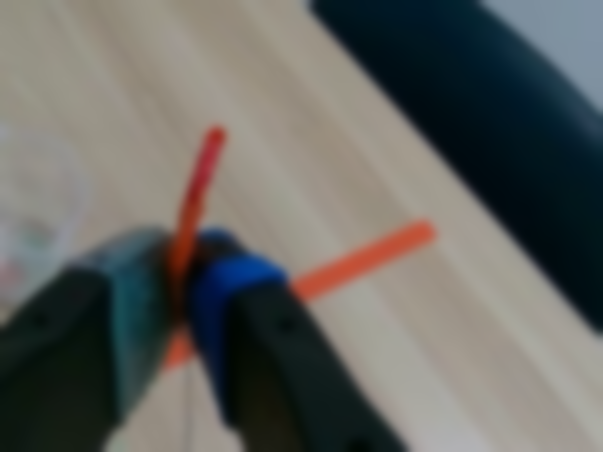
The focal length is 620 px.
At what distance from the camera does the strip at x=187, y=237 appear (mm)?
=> I'd say 122 millimeters.
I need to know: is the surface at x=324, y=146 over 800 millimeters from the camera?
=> No
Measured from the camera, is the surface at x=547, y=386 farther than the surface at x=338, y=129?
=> No
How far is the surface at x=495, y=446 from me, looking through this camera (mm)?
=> The depth is 447 millimeters.
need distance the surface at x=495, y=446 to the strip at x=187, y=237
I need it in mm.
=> approx 393 millimeters
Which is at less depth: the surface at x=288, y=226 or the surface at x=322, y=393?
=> Going with the surface at x=322, y=393.
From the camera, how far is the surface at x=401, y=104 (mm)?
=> Roughly 637 millimeters from the viewpoint.
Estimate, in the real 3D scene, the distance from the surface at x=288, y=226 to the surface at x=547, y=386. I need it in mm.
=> Roughly 234 millimeters.
